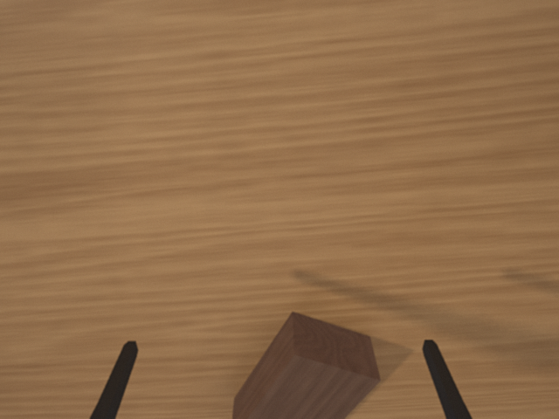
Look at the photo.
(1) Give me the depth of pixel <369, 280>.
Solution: 16.5 cm
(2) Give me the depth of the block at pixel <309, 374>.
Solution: 16.1 cm
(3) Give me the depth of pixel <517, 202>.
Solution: 14.5 cm
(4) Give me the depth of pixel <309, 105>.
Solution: 12.6 cm
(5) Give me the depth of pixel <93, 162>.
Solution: 13.6 cm
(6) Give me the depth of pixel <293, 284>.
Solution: 16.6 cm
